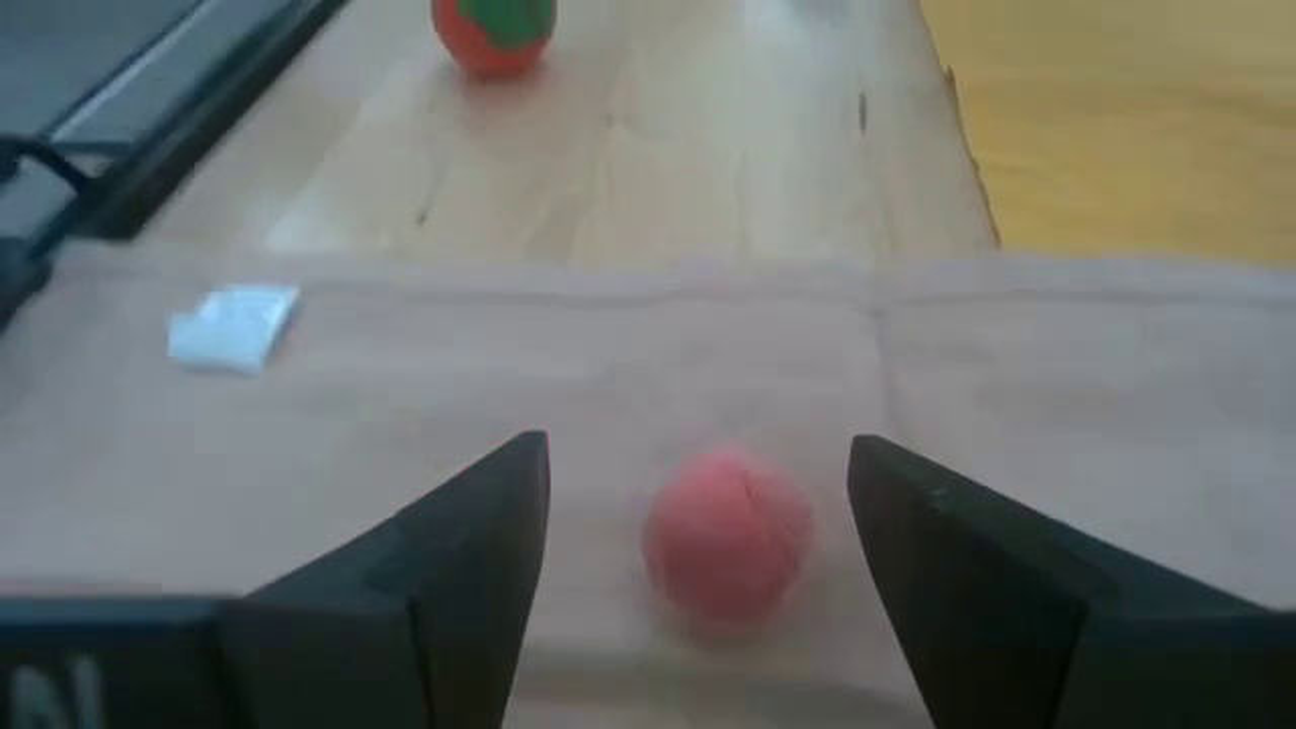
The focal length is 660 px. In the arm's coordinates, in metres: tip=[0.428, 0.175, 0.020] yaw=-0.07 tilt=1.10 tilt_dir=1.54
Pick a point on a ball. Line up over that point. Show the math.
Ball: pixel (493, 31)
Going straight down, the gripper lands at: (708, 495)
Gap right in the image: about -0.065 m
Gap up in the image: about 0.181 m
Image right, in the arm's axes = (cos(yaw), sin(yaw)) = (cos(-0.07), sin(-0.07)) = (0.998, -0.070)
Image up, in the arm's axes = (-sin(yaw), cos(yaw)) = (0.070, 0.998)
Move = gap right * image right + gap up * image up = -0.065 * (0.998, -0.070) + 0.181 * (0.070, 0.998) = (-0.052, 0.185) m
Target = tip + move = (0.428, 0.175) + (-0.052, 0.185) = (0.376, 0.360) m
Length of the move = sqrt((-0.052)^2 + 0.185^2) = 0.192 m
Already lined up (within 0.02 m)? 0.192 >= 0.02, so no
